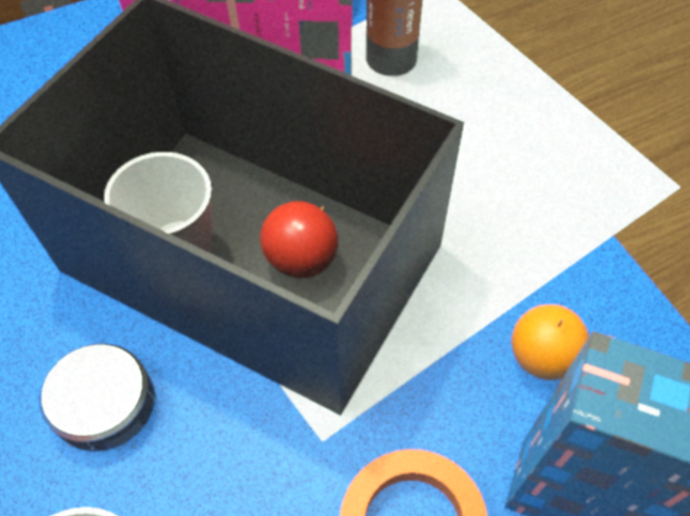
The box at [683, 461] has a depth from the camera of 38 centimeters.
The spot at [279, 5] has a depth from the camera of 67 centimeters.
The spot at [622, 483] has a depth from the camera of 43 centimeters.
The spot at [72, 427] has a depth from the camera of 57 centimeters.
